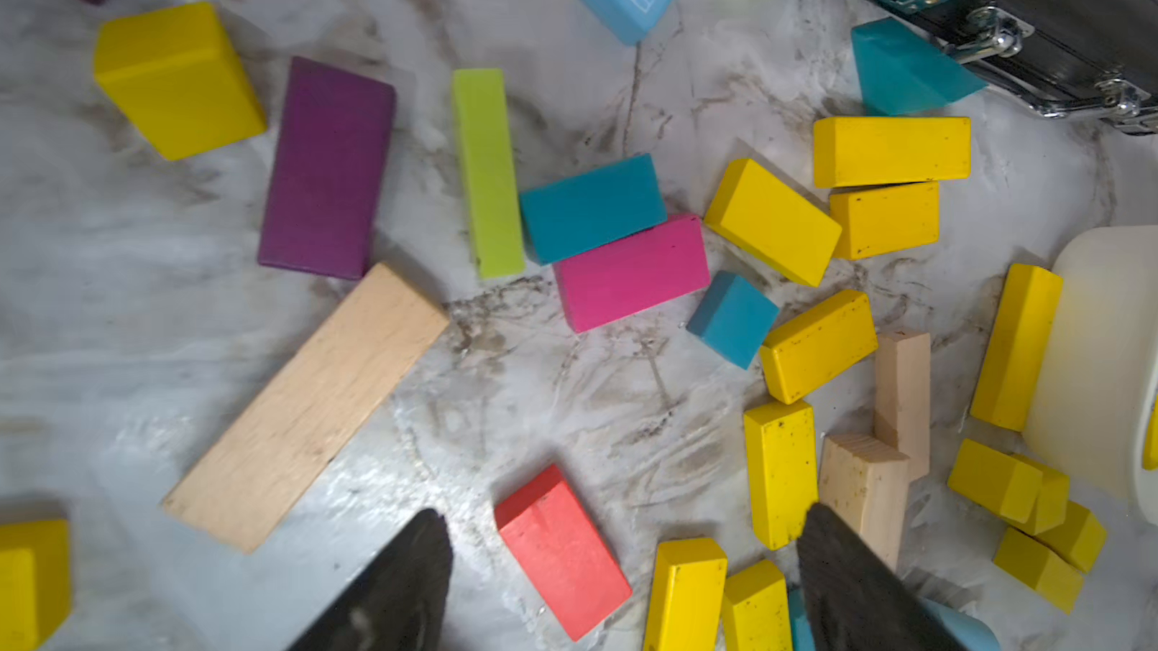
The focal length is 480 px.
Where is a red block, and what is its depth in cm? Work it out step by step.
Location: (563, 546)
Edges: (521, 488), (605, 618)
Apparent span = sqrt((605 - 521)**2 + (618 - 488)**2) = 155 px
Physical span ~ 6.2 cm
Distance = focal length * physical span / apparent span = 480 * 6.2 / 155 = 19.2 cm
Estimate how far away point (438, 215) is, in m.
0.173
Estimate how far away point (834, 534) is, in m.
0.080
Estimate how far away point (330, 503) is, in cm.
16.9
